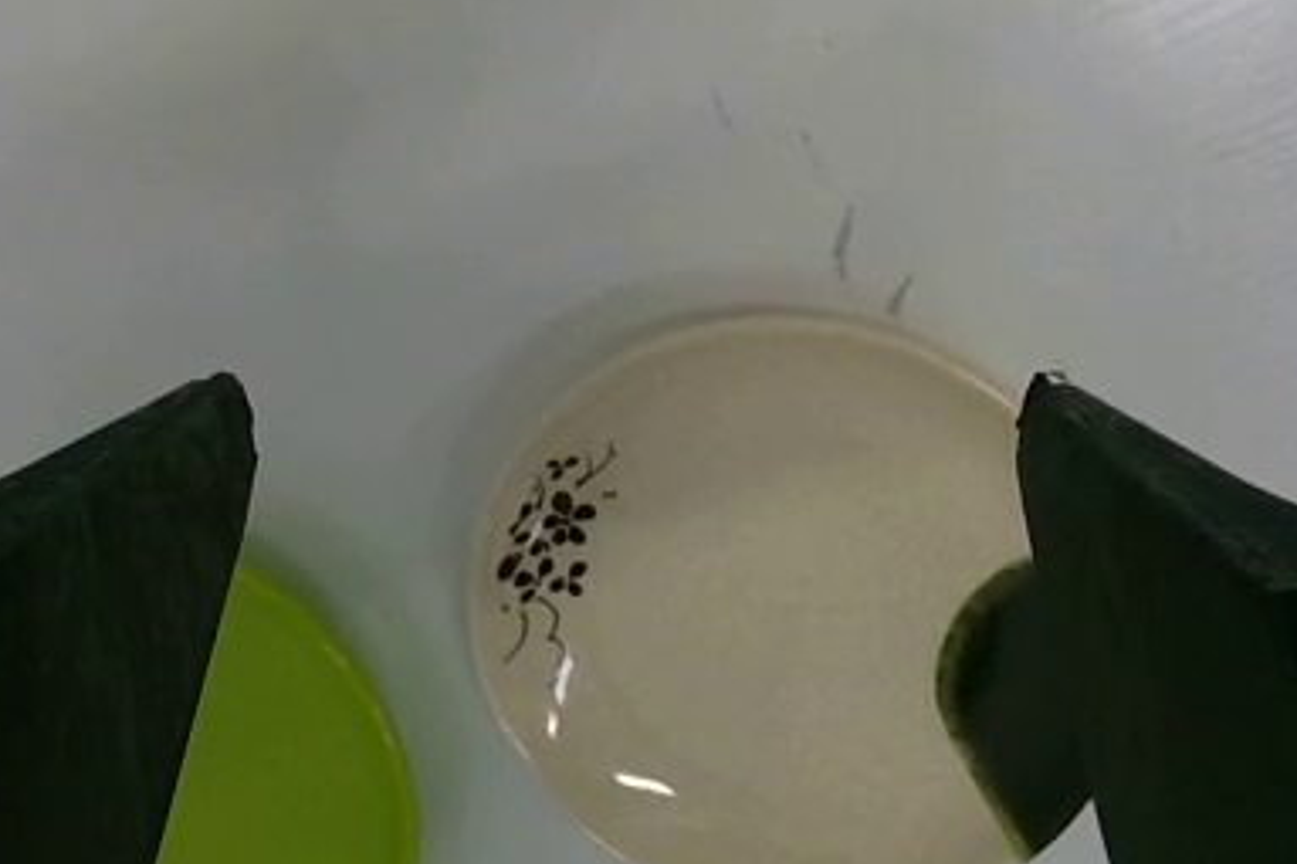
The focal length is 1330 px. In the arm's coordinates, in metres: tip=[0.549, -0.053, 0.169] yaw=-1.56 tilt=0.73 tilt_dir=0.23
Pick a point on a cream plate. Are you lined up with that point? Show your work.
Cream plate: pixel (763, 601)
Where the gripper would land if it went straight down: (789, 221)
Gap right in the image ≈ -0.007 m
Gap up in the image ≈ -0.091 m
Image right, in the arm's axes = (cos(yaw), sin(yaw)) = (cos(-1.56), sin(-1.56)) = (0.011, -1.000)
Image up, in the arm's axes = (-sin(yaw), cos(yaw)) = (1.000, 0.011)
Move = gap right × image right + gap up × image up = -0.007 × (0.011, -1.000) + (-0.091) × (1.000, 0.011) = (-0.091, 0.006) m
New position = tip + move = (0.549, -0.053) + (-0.091, 0.006) = (0.458, -0.047) m
Length of the move = √((-0.091)² + 0.006²) = 0.091 m
Lined up (within 0.02 m)? 0.091 ≥ 0.02, so no
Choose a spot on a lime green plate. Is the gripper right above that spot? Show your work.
Lime green plate: pixel (289, 855)
Where the gripper would land if it went straight down: (789, 221)
Gap right in the image ≈ -0.133 m
Gap up in the image ≈ -0.172 m
Image right, in the arm's axes = (cos(yaw), sin(yaw)) = (cos(-1.56), sin(-1.56)) = (0.011, -1.000)
Image up, in the arm's axes = (-sin(yaw), cos(yaw)) = (1.000, 0.011)
Move = gap right × image right + gap up × image up = -0.133 × (0.011, -1.000) + (-0.172) × (1.000, 0.011) = (-0.173, 0.131) m
New position = tip + move = (0.549, -0.053) + (-0.173, 0.131) = (0.376, 0.078) m
Length of the move = √((-0.173)² + 0.131²) = 0.217 m
Lined up (within 0.02 m)? 0.217 ≥ 0.02, so no
